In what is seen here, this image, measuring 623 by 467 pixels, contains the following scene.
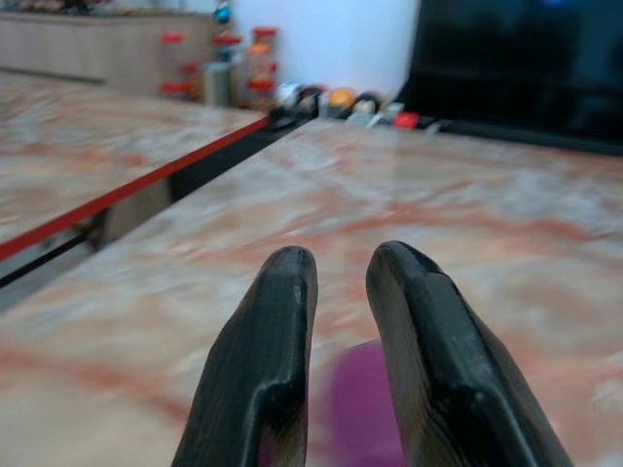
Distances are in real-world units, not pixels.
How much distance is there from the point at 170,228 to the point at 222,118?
1.658 ft

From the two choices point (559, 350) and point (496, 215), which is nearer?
point (559, 350)

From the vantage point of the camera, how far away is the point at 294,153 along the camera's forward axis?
0.69 meters

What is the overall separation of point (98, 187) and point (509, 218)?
0.54 meters

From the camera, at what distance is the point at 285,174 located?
1.955 ft

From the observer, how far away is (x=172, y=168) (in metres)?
0.64

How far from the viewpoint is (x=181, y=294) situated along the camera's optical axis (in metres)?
0.35

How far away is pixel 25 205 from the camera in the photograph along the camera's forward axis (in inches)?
19.00

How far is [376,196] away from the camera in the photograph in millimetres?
537

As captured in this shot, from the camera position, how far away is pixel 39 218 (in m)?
0.46

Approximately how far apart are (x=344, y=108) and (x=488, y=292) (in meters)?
1.13

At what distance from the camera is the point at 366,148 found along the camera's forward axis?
0.76 m

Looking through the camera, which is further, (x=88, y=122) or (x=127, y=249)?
(x=88, y=122)

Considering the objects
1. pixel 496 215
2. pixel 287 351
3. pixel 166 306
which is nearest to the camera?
pixel 287 351

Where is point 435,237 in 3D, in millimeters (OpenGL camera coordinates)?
(135, -6, -446)

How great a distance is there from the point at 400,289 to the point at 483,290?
0.32 metres

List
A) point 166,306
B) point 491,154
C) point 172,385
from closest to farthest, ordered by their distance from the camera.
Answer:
point 172,385
point 166,306
point 491,154

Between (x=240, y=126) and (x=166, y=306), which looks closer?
(x=166, y=306)

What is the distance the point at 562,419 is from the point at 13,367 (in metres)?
0.37

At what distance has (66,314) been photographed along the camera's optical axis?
1.057ft

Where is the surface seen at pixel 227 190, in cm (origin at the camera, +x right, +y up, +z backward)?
(-12.1, 5.8, -54.1)

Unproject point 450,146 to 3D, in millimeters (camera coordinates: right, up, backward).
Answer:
(282, 180, -826)

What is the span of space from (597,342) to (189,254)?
370 mm
